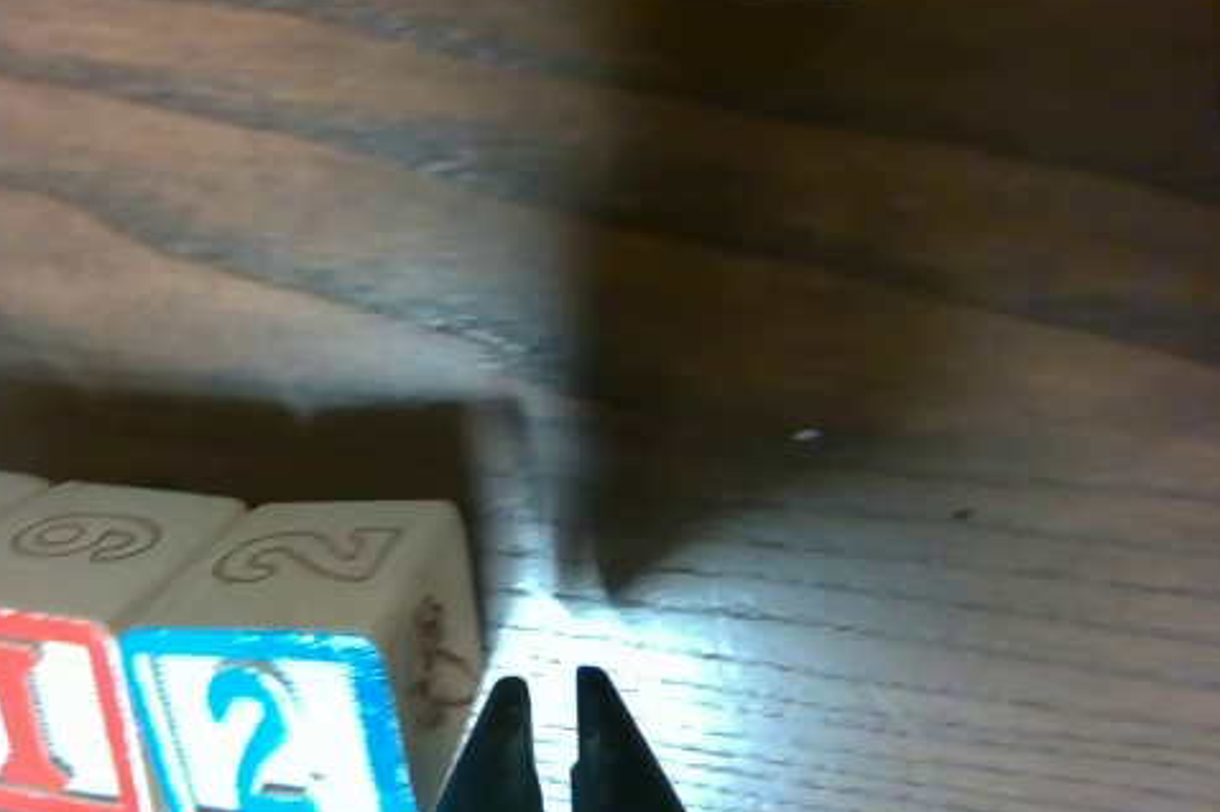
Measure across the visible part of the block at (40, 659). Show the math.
Actual span: about 3.9 cm
Edge pixels: (11, 810), (74, 484)
Apparent span = sqrt((74 - 11)^2 + (810 - 484)^2) = 332 px
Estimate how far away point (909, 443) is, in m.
0.091
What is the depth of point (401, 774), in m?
0.084
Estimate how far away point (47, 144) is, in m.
0.096
